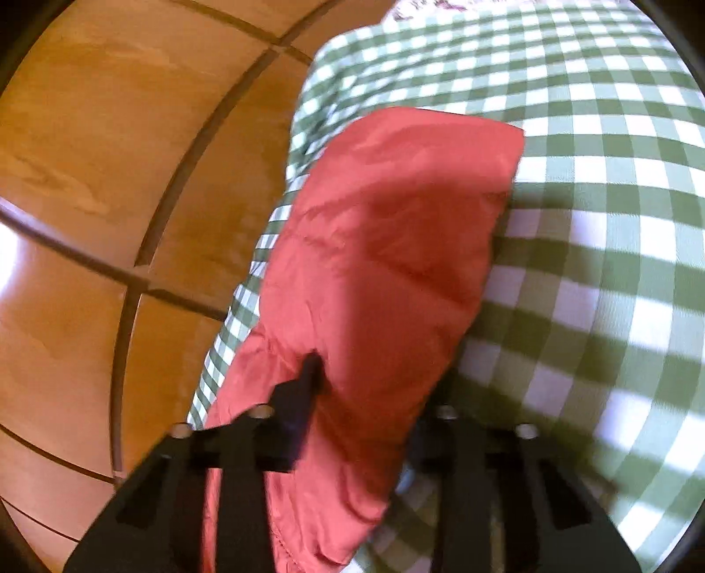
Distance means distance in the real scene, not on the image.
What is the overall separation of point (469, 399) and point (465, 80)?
20.0cm

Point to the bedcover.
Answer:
[595,221]

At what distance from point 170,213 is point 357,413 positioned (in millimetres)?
333

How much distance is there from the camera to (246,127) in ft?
0.99

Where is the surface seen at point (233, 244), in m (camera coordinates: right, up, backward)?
(-0.160, 0.069, -0.345)

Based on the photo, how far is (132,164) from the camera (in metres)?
0.23

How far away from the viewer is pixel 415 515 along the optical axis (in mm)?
79

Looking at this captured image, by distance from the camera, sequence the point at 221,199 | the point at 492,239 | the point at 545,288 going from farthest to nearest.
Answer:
the point at 221,199, the point at 492,239, the point at 545,288

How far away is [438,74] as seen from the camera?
156 mm

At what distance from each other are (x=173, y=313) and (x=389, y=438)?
342 millimetres

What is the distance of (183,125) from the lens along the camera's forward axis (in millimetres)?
250

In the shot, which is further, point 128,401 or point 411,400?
point 128,401

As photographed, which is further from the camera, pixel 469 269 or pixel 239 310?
pixel 239 310

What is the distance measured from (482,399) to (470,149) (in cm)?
10.7

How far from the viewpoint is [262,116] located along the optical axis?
1.009ft

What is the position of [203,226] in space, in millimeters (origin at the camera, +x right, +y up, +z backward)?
(-192, 90, -313)

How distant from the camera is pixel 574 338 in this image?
64 mm

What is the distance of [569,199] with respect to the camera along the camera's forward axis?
0.07 metres
